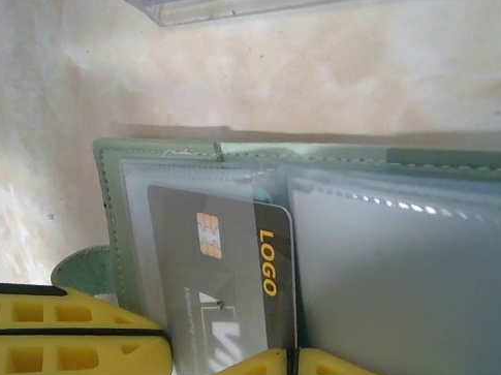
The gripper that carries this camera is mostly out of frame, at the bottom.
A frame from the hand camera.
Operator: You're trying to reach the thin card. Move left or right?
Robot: left
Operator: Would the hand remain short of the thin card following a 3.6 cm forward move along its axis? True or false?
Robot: False.
